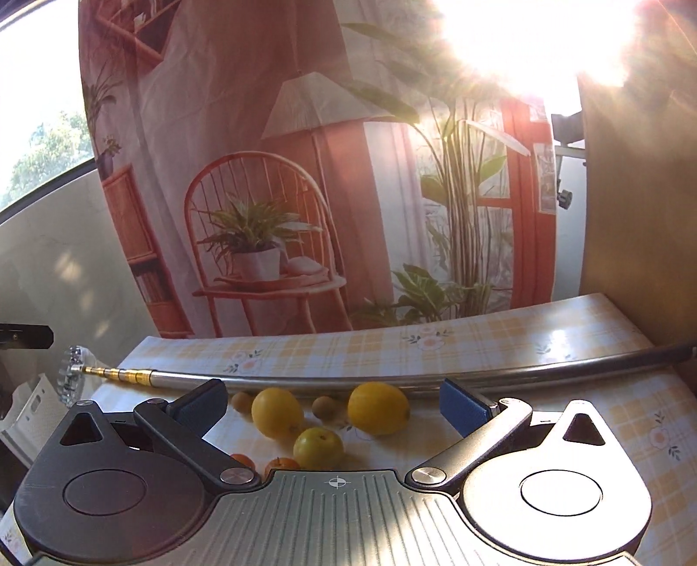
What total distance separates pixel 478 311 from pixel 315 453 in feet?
1.86

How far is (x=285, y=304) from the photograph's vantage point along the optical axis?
0.86m

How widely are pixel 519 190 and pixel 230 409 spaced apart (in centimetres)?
65.1

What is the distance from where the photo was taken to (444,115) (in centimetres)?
53.3

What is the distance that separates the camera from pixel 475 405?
0.10 metres

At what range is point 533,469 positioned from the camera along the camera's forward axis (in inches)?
2.13

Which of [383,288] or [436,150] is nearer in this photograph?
[436,150]

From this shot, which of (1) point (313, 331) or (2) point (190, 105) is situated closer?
(2) point (190, 105)

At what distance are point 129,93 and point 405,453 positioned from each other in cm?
105.4

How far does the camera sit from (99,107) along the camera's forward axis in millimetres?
685

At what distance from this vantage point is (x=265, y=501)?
0.168 ft

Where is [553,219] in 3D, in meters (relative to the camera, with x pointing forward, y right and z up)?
(0.557, 0.461, 0.181)

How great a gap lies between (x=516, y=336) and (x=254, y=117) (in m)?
0.67

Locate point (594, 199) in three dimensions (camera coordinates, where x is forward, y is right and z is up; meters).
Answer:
(0.389, 0.429, 0.174)

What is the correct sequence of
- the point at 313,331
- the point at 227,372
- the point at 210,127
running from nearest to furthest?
the point at 227,372 < the point at 210,127 < the point at 313,331

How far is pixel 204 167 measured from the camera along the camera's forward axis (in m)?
0.72

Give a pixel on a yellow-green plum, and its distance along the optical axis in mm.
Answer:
(318,447), 281 mm

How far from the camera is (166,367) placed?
1.730ft

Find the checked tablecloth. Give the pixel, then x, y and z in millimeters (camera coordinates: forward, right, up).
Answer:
(566,347), at (352, 308, -56)

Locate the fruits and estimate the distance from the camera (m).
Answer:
(380,409), 0.302 m
